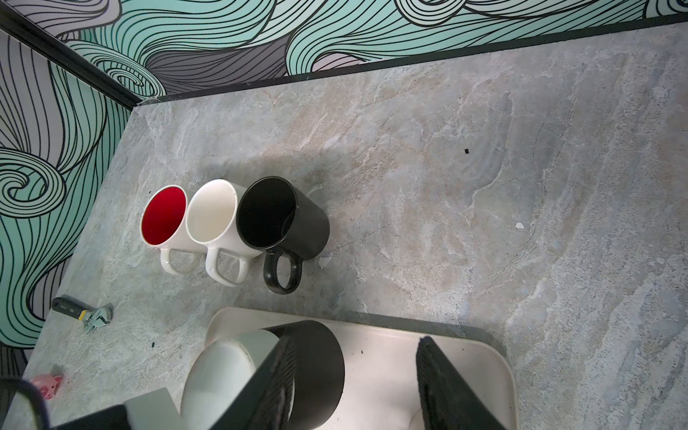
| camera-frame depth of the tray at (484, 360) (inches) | 9.9 |
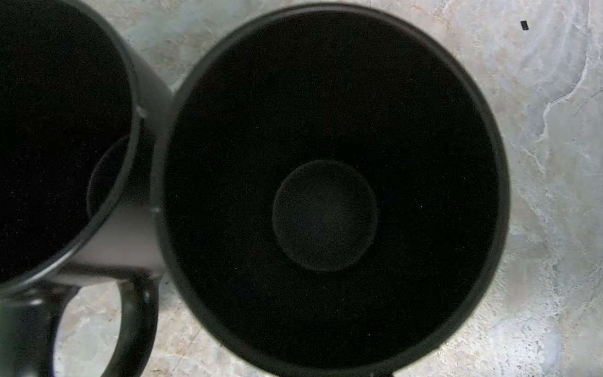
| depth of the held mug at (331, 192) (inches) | 5.9 |
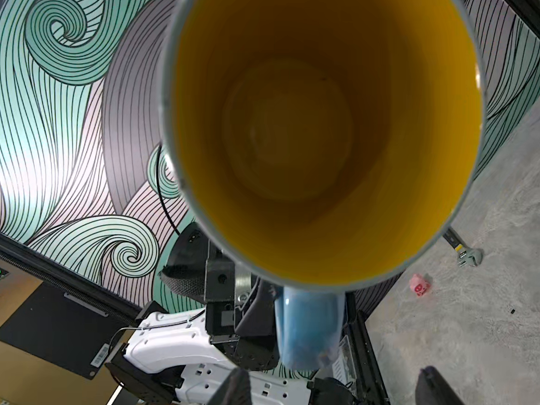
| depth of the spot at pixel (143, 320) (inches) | 18.9 |
